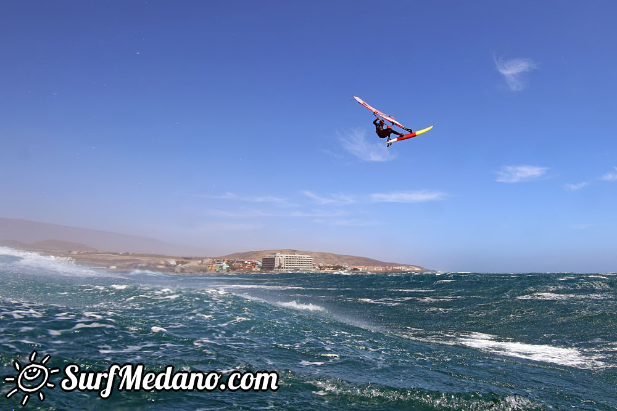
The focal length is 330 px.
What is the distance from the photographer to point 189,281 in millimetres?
66125

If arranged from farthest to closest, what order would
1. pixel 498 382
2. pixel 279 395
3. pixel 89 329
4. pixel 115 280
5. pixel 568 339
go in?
pixel 115 280, pixel 568 339, pixel 89 329, pixel 498 382, pixel 279 395

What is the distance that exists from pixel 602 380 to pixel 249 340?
553 inches

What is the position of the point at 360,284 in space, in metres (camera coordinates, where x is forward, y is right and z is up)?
(62.75, 9.87, -14.95)

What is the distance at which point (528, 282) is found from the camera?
1975 inches

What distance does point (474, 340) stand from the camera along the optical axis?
19422 mm

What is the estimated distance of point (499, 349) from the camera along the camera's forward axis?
17406mm

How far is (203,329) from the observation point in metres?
16.0

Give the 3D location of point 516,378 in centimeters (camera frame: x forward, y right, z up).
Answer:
(1223, 766, -640)

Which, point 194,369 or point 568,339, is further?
point 568,339

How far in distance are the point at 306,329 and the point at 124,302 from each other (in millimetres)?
12337

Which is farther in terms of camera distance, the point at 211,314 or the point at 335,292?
the point at 335,292

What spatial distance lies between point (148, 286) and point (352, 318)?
60.0 feet

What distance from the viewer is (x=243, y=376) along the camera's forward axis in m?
10.5

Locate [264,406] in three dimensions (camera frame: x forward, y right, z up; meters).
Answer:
(8.41, -1.12, -5.10)

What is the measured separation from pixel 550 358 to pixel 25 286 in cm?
3601

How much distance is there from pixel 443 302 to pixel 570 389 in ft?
83.2

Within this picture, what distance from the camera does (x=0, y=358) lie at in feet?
31.8

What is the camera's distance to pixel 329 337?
55.9 ft

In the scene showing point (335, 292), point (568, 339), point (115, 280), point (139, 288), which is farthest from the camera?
point (335, 292)

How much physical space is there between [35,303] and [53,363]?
11786 mm

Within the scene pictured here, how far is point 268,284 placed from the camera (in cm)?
6975
